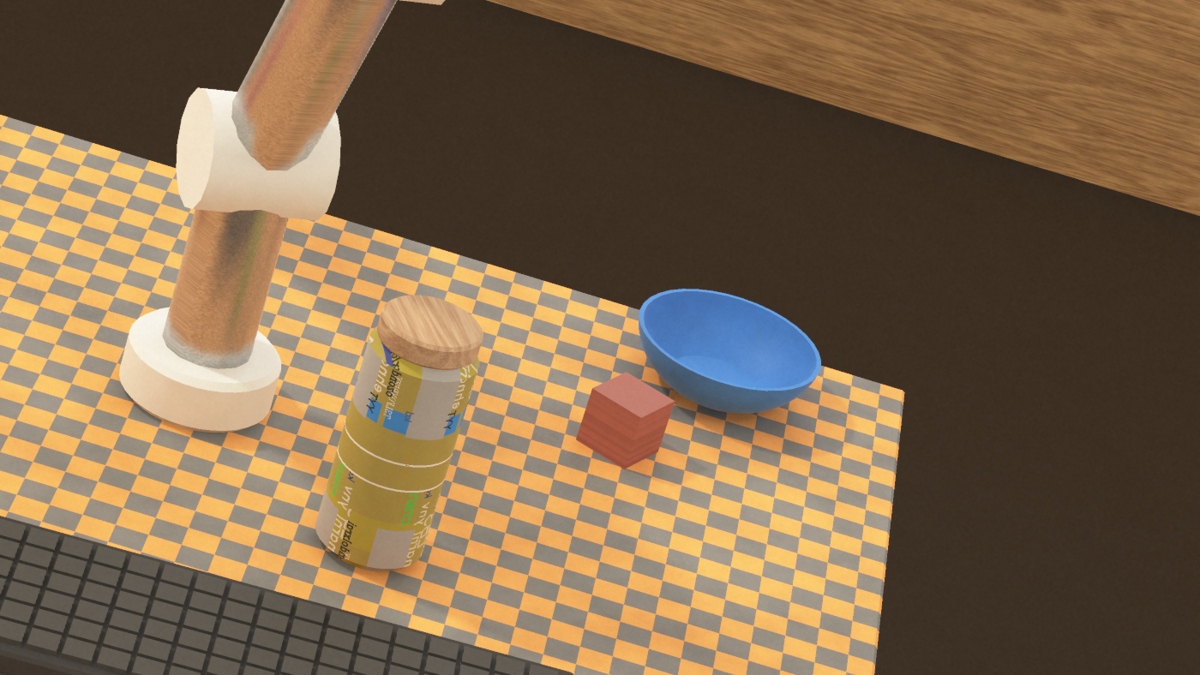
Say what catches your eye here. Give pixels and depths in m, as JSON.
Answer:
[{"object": "bowl", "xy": [726, 350], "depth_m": 2.691}]

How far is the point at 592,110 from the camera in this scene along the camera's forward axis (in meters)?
5.111

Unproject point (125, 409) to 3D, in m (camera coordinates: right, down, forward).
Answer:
(-0.280, 0.043, 2.438)

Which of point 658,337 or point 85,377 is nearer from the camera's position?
point 85,377

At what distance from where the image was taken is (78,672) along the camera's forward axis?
217.1 cm

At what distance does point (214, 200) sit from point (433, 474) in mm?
204

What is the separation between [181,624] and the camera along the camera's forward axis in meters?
2.235

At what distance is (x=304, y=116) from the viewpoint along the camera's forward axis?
2.327 m

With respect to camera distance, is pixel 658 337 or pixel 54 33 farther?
pixel 54 33

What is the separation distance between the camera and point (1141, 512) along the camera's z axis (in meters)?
4.604

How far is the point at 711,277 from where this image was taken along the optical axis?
4809mm

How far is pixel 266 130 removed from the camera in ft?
7.677

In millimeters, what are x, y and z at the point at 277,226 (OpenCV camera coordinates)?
(-188, -64, 2402)

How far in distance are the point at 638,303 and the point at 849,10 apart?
0.728m

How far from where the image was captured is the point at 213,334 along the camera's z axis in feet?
7.958

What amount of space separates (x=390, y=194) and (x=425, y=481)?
8.042 feet

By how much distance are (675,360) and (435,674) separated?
15.96 inches
